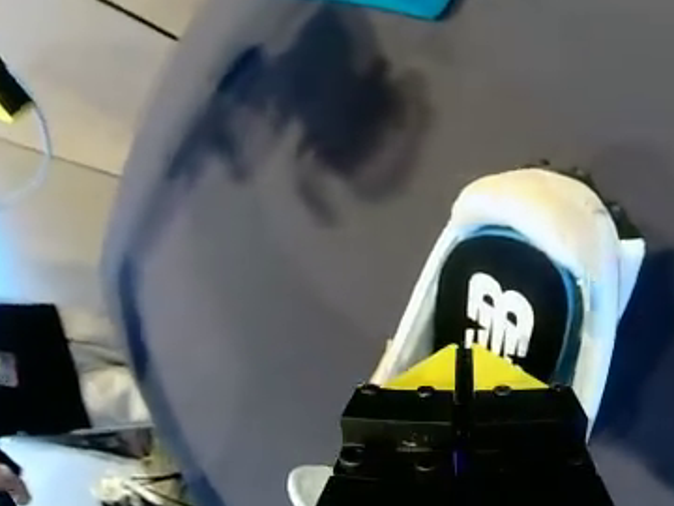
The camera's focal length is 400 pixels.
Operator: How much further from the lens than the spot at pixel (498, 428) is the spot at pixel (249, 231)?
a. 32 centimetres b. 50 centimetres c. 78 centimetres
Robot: a
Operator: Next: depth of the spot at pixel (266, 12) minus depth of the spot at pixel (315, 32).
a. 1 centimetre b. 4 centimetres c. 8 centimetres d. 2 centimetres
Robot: c
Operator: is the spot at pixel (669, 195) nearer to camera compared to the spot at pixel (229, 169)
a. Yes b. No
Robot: a
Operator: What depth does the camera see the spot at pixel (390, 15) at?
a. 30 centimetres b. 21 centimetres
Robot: a
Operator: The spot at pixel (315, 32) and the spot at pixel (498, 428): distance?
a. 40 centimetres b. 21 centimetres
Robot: a
